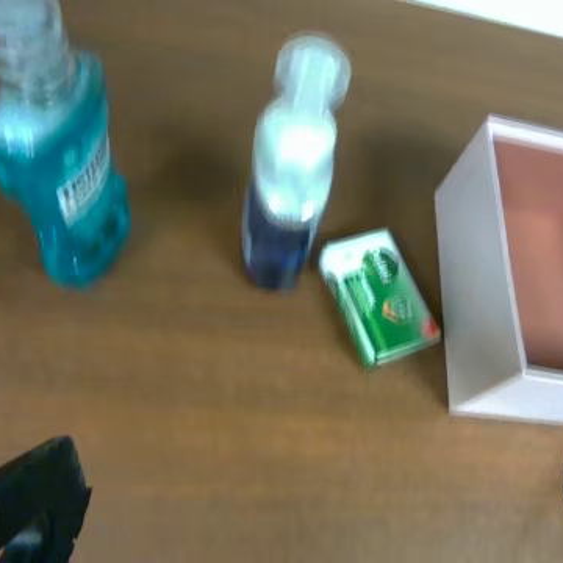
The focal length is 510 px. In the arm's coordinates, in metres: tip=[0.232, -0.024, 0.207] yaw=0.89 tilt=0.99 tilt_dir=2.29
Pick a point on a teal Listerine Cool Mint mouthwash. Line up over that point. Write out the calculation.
Teal Listerine Cool Mint mouthwash: at (58, 179)
Where the gripper would land: (234, 532)
Offset right in the picture ≈ -0.108 m
Offset up in the picture ≈ 0.148 m
Picture right, in the arm's axes = (cos(yaw), sin(yaw)) = (cos(0.89), sin(0.89)) = (0.629, 0.777)
Picture up, in the arm's axes = (-sin(yaw), cos(yaw)) = (-0.777, 0.629)
Move = offset right × picture right + offset up × picture up = -0.108 × (0.629, 0.777) + 0.148 × (-0.777, 0.629) = (-0.183, 0.009) m
New position = tip + move = (0.232, -0.024) + (-0.183, 0.009) = (0.049, -0.015) m
Distance to move = √((-0.183)² + 0.009²) = 0.183 m
Lined up already (within 0.02 m)? 0.183 ≥ 0.02, so no
